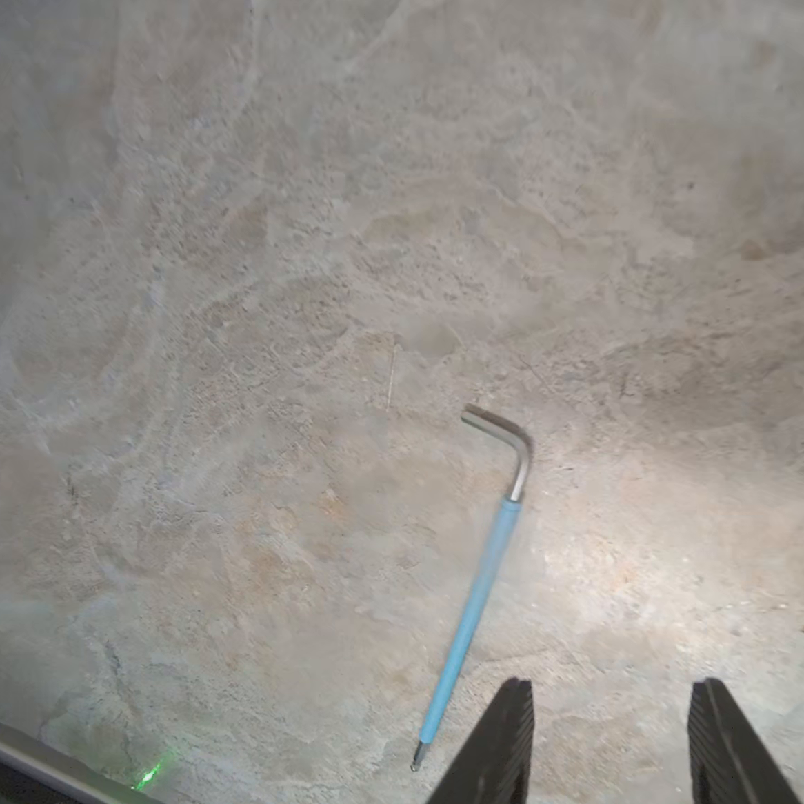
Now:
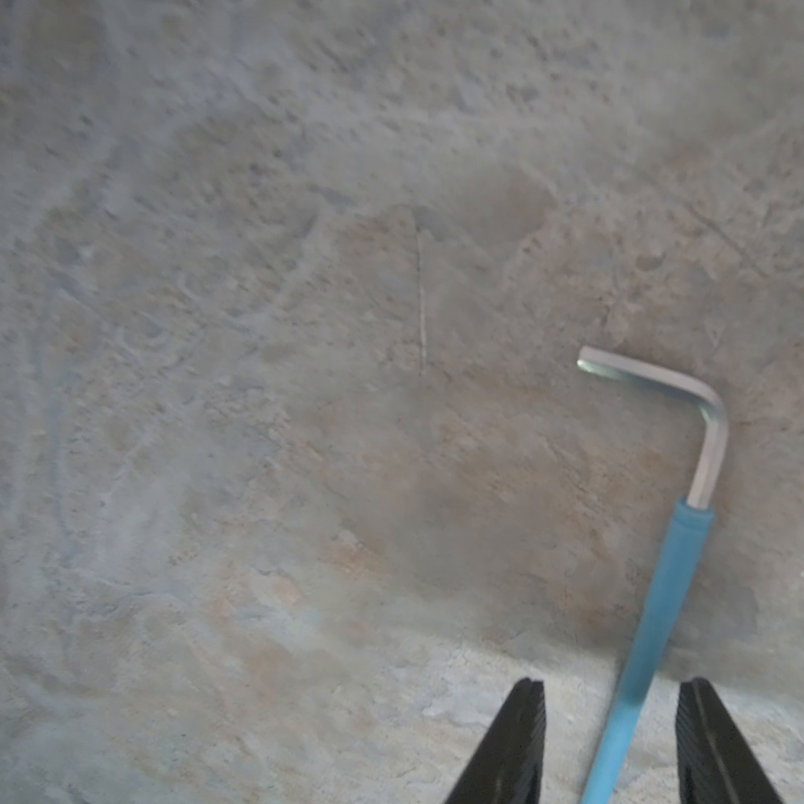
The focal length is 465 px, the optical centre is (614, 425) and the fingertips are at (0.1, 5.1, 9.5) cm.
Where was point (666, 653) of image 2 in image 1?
[496, 584]
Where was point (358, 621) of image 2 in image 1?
[327, 544]
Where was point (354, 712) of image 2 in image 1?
[312, 605]
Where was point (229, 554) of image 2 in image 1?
[260, 493]
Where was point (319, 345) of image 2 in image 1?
[336, 388]
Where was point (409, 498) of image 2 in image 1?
[369, 475]
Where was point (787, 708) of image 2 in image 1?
[561, 628]
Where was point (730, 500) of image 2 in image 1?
[533, 500]
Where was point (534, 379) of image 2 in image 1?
[441, 423]
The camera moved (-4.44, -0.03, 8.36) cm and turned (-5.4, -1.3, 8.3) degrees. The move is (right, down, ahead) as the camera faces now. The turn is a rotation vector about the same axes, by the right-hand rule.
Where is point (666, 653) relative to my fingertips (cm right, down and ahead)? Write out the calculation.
Match in image 1: (496, 584)
Lens distortion: small
With the camera's turn undone = (496, 584) rotated by (5.4, 1.3, -8.3) degrees = (531, 550)
Shift in x = 531 - 666 = -135 px
Pixels from centre = 531 - 614 = -83 px
Depth = (focal length × move right - pixels from centre × move ahead) / shift = (465 × (-4.44) - (-83) × 8.36) / (-135) = (-2064.6 - (-693.88)) / (-135) = -1370.72 / (-135) = 10.2 cm
Right of the camera ≈ 1.1 cm
Down from the camera ≈ 4.6 cm
Offset = (right, down, depth) - fingertips = (1.1, 4.6, 10.2) - (0.1, 5.1, 9.5) = (1.0, -0.5, 0.7) cm
Would closing now pinch that exact spot? maybe
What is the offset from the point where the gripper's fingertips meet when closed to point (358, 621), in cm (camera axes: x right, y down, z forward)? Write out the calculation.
Match in image 1: (327, 544)
Lens distortion: small
With the camera's turn undone = (327, 544) rotated by (5.4, 1.3, -8.3) degrees = (364, 535)
Shift in y = 535 - 621 = -86 px
Pixels from centre = 535 - 425 = 110 px
Depth = (focal length × move down - pixels from centre × move ahead) / shift = (465 × (-0.03) - 110 × 8.36) / (-86) = (-13.95 - 919.6) / (-86) = -933.55 / (-86) = 10.9 cm
Right of the camera ≈ -6.0 cm
Down from the camera ≈ 4.3 cm
Offset = (right, down, depth) - fingertips = (-6.0, 4.3, 10.9) - (0.1, 5.1, 9.5) = (-6.1, -0.8, 1.4) cm
Would closing now pinch that exact spot? no
